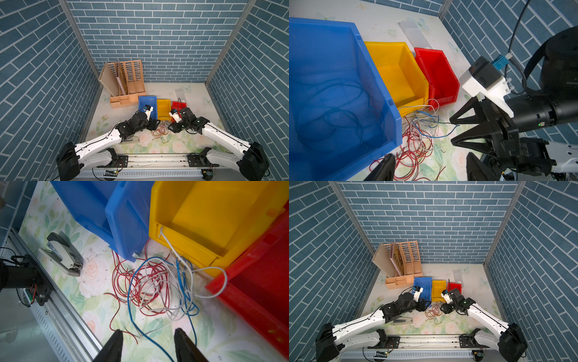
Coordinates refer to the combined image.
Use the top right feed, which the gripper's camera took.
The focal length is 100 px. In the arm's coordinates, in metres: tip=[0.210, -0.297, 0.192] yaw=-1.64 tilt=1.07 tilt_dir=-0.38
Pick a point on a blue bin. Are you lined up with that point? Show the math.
Blue bin: pixel (390, 101)
Going straight down, the gripper lands at: (392, 158)
Error right in the image ≈ -0.037 m
Error up in the image ≈ 0.076 m
Image right, in the arm's axes = (cos(yaw), sin(yaw)) = (cos(-1.64), sin(-1.64)) = (-0.069, -0.998)
Image up, in the arm's axes = (-sin(yaw), cos(yaw)) = (0.998, -0.069)
Move = error right × image right + error up × image up = -0.037 × (-0.069, -0.998) + 0.076 × (0.998, -0.069) = (0.078, 0.032) m
New position = tip + move = (0.210, -0.297) + (0.078, 0.032) = (0.288, -0.265) m
Distance to move = √(0.078² + 0.032²) = 0.084 m
Lined up (within 0.02 m)? 0.084 ≥ 0.02, so no
